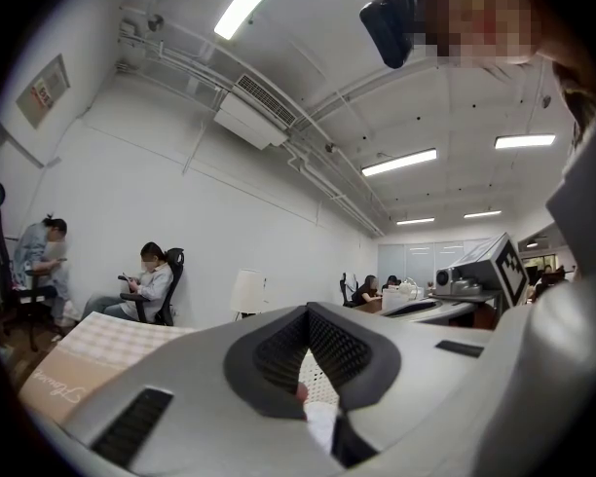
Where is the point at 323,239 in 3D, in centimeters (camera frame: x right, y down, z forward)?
(52.5, 3.1, 295.7)

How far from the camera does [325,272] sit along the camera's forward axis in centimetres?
297.1

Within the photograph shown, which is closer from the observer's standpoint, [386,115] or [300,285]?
[386,115]

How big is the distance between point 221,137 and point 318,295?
3062 mm

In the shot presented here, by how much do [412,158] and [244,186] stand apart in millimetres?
2219

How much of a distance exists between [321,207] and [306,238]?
0.795 m

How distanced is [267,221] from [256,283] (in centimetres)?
156.1

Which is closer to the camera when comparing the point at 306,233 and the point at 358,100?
the point at 358,100

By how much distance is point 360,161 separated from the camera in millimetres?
2365

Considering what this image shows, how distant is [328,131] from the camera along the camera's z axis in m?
1.922

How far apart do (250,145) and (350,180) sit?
202.3 cm

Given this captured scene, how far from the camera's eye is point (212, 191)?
152.8 centimetres

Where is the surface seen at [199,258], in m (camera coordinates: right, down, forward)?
(-1.069, 0.222, 1.425)

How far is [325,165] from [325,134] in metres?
1.045

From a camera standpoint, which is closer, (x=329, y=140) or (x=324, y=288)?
(x=329, y=140)

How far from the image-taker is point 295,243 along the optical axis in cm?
242.5

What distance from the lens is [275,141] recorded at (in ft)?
5.417

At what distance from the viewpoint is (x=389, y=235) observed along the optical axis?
425.3cm

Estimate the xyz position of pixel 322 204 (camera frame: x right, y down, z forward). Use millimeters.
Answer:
(515, -697, 2972)

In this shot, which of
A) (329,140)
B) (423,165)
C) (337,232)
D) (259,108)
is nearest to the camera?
(259,108)

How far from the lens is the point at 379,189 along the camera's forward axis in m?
3.041

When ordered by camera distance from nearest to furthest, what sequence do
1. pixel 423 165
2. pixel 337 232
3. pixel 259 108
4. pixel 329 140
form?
pixel 259 108 < pixel 329 140 < pixel 423 165 < pixel 337 232

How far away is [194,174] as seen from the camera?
1364 mm
